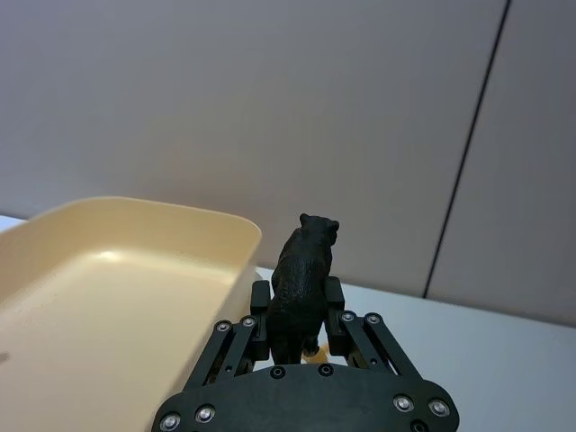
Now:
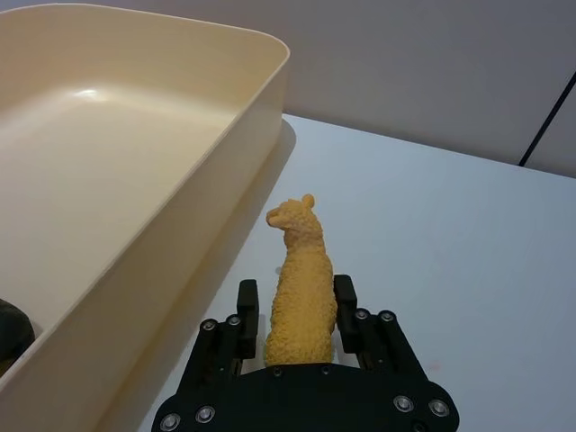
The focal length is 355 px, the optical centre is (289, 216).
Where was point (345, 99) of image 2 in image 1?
hidden
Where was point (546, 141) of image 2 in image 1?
[434, 280]
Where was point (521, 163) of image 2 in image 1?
[424, 295]
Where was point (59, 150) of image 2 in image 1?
[88, 302]
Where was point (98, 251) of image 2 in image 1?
[128, 379]
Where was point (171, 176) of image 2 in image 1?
[176, 319]
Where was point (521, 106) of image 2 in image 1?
[413, 258]
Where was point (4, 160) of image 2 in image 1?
[45, 312]
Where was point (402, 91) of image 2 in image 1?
[336, 250]
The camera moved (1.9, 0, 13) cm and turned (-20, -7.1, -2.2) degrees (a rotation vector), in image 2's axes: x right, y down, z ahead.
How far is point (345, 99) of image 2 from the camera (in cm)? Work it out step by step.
Match in image 1: hidden, so can't triangulate
Estimated depth ~ 34.3 cm
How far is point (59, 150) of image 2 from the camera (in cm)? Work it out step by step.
Match in image 1: (88, 302)
Lens distortion: small
Without the rotation = (88, 302) rotated by (20, 7.1, 2.2) degrees = (145, 168)
Shift in x = 145 - 59 = 86 px
Pixels from centre = 145 - 289 = -144 px
Depth = (focal length * move right - pixels from centre * move ahead) / shift = (355 * 1.9 - (-144) * 13) / 86 = (674.5 - (-1872)) / 86 = 2546.5 / 86 = 29.6 cm
